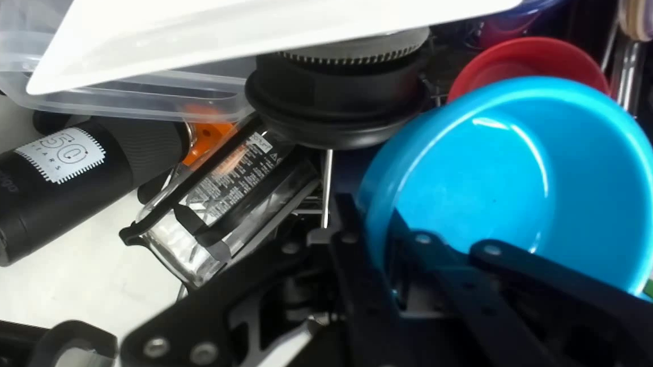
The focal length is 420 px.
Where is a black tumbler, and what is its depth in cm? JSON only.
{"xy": [25, 195], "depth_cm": 29.2}
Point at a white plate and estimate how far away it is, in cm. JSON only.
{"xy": [161, 17], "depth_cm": 18.3}
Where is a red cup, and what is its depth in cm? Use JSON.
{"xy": [525, 56], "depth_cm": 21.7}
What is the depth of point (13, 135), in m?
0.35
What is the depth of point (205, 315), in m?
0.09
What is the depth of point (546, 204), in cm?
19.2
